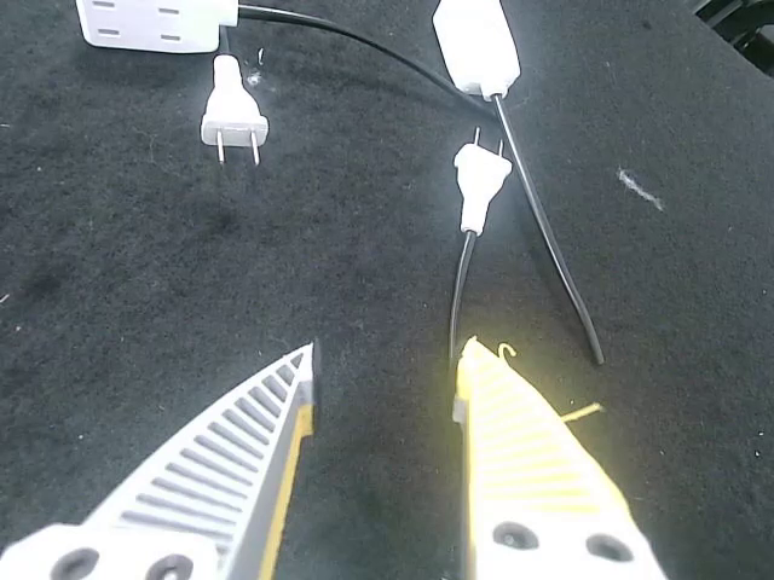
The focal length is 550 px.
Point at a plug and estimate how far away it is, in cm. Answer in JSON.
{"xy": [232, 121], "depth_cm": 20.0}
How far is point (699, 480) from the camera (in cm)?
22.0
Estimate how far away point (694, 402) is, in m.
0.235
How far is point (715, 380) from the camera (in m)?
0.243
